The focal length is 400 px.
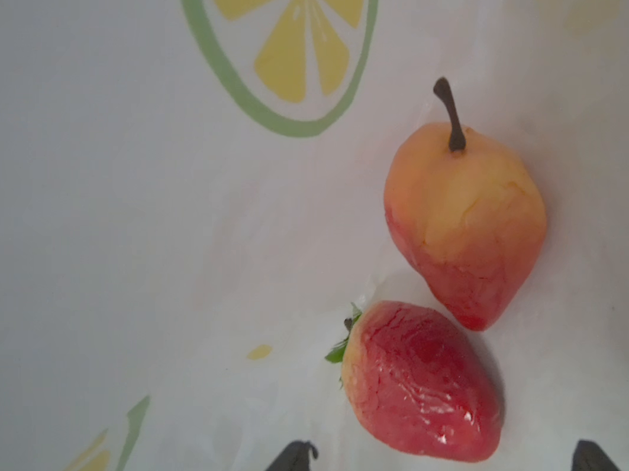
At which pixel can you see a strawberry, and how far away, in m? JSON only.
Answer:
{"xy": [421, 385], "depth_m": 0.132}

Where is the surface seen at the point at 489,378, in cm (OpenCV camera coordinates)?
(6.4, 4.9, 13.5)

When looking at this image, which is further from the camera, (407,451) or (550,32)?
(407,451)

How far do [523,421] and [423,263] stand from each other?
0.075 meters

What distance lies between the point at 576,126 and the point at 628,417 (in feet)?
0.268

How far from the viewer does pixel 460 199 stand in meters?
0.103

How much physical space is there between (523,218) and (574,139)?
31 millimetres

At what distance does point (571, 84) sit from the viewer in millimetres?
105

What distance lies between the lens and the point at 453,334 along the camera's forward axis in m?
0.140

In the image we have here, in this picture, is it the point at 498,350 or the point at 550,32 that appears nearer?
the point at 550,32

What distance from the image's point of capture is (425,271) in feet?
0.376

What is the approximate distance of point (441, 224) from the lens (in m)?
0.106

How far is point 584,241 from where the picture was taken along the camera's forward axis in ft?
0.345

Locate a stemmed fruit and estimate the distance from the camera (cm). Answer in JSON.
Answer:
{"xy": [464, 220], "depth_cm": 10.2}

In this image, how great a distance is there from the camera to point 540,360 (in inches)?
4.89

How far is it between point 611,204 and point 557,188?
0.018 m

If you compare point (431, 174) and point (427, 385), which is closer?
point (431, 174)

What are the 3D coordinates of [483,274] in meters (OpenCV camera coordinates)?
(0.048, 0.011, 0.104)

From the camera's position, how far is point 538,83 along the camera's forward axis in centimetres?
11.5
